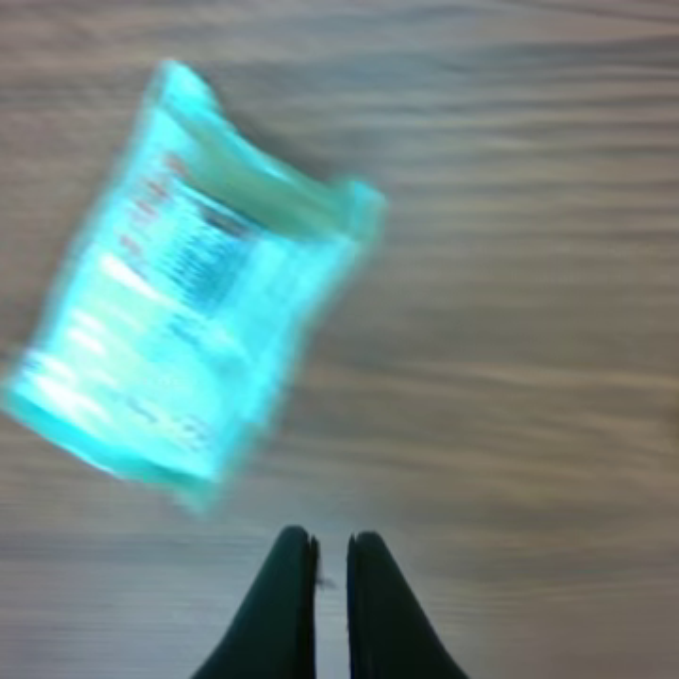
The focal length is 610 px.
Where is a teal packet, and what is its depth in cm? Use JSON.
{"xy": [223, 242], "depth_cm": 18.4}
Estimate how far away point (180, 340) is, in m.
0.188
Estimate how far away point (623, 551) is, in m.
0.251
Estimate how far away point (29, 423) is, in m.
0.202
